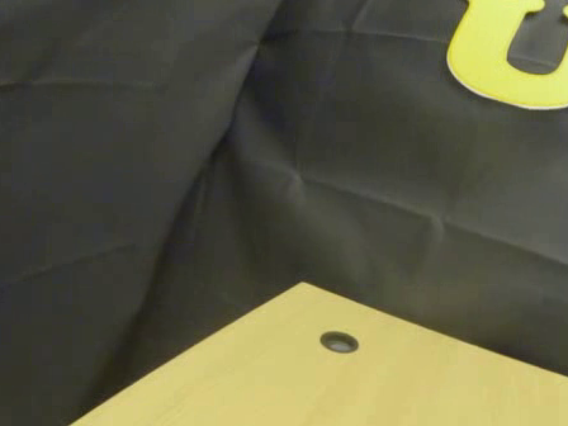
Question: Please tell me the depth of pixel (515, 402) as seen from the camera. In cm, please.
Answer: 45.0 cm.

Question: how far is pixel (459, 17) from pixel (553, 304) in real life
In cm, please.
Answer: 79.6 cm.

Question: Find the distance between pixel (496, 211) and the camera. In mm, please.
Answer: 717 mm.

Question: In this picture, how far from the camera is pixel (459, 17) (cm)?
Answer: 80.8 cm.

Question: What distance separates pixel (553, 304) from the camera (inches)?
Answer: 24.9 in.

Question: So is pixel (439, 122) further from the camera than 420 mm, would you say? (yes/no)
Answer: Yes.

